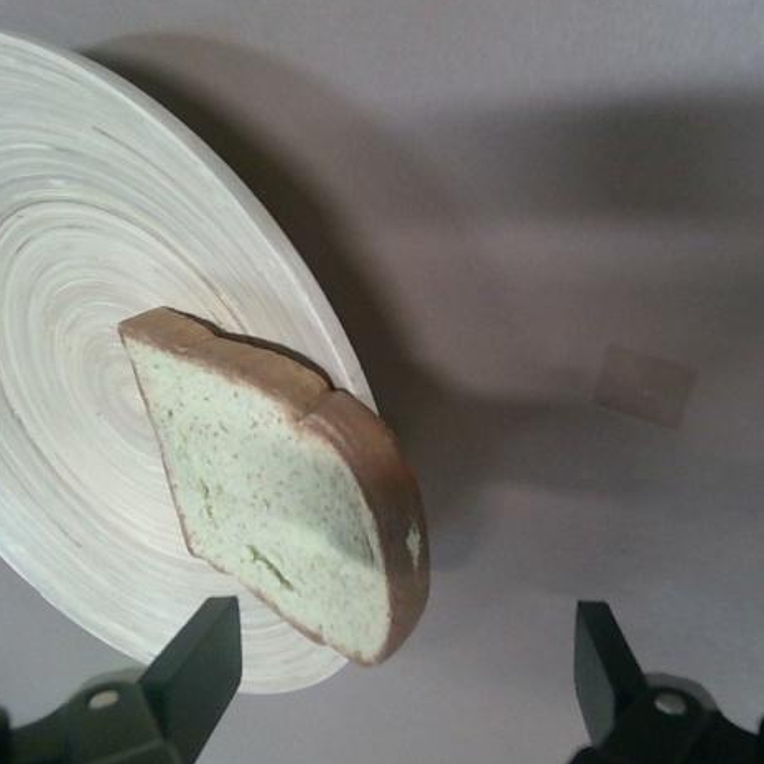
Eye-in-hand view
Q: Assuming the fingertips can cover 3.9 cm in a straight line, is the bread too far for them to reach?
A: yep
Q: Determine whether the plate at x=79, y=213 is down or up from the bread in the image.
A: up
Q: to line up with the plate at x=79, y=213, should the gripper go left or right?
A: left
